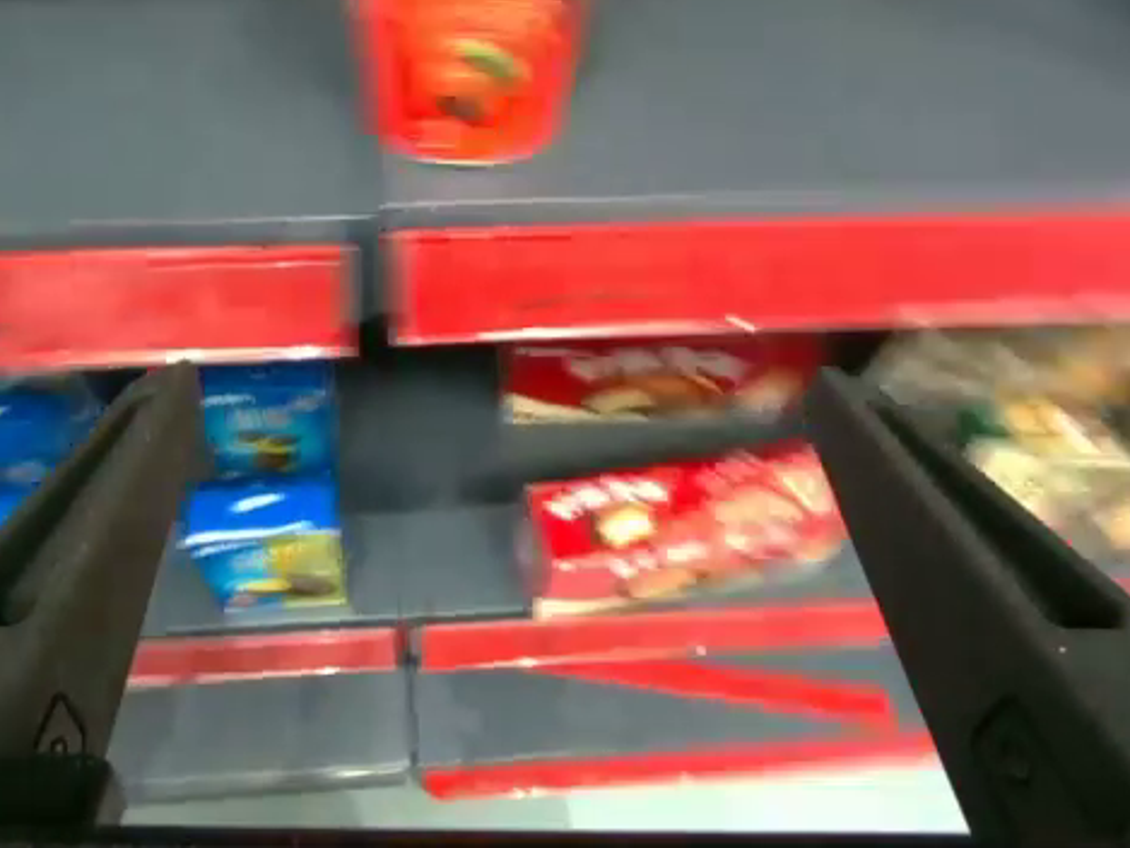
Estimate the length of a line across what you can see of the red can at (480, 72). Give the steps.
Physical size: about 6.7 cm
Edge pixels: (369, 72), (572, 72)
Apparent size = 572 - 369 = 203 px
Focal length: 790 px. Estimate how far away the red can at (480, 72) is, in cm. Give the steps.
Depth = focal length * physical size / apparent size = 790 * 6.7 / 203 = 26.1 cm
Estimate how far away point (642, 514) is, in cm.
54.9
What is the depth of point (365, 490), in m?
0.69
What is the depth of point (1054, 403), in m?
0.56
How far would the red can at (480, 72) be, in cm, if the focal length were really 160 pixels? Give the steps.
Depth = focal length * physical size / apparent size = 160 * 6.7 / 203 = 5.3 cm
